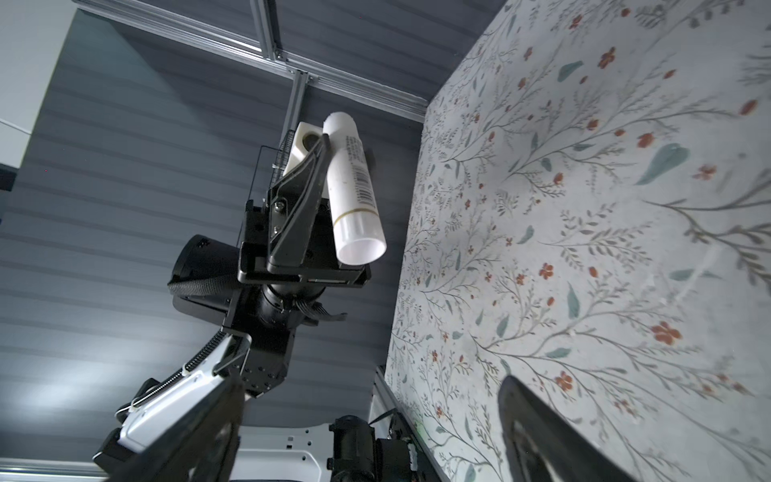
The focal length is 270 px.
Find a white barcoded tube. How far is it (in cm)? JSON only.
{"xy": [360, 239], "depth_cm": 12.9}
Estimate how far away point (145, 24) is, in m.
0.692
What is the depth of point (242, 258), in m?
0.186
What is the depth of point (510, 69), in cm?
41.1
